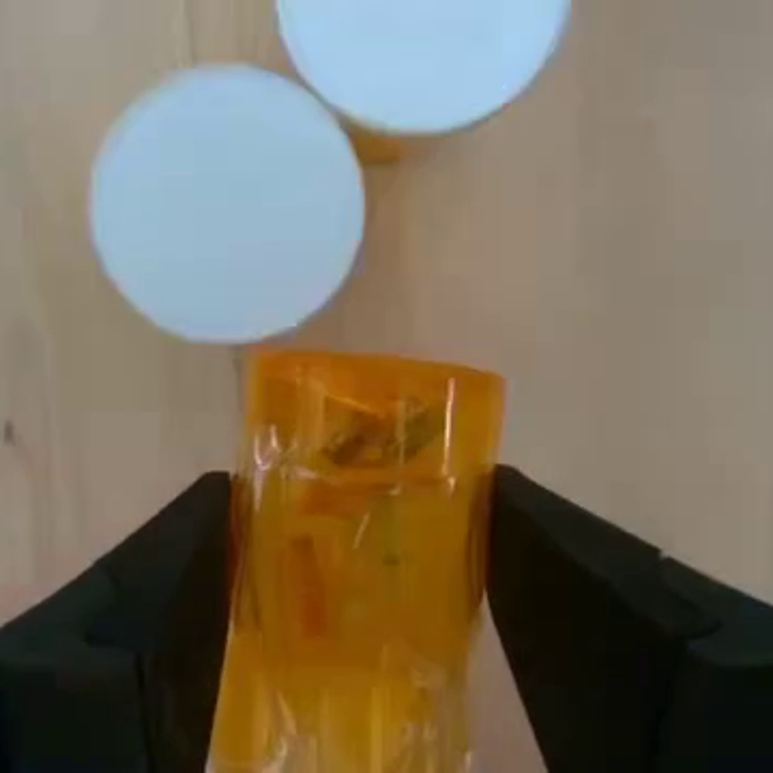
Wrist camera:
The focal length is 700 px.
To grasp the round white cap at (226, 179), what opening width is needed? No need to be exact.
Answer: My estimate is 4 centimetres.
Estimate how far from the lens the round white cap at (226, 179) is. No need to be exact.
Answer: About 11 centimetres from the camera.
